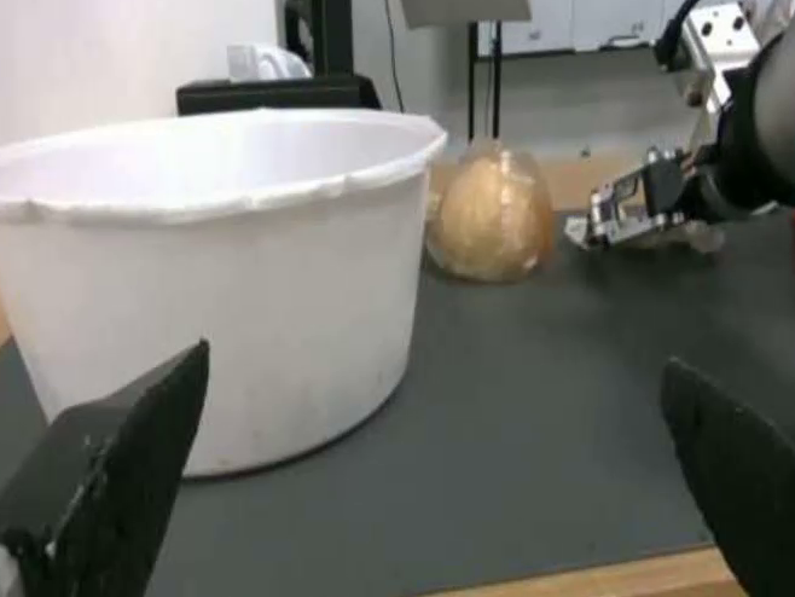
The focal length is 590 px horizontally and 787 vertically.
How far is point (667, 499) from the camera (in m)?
0.216
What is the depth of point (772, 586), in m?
0.095
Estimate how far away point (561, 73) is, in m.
3.011
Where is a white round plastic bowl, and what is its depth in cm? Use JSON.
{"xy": [261, 233], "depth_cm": 19.6}
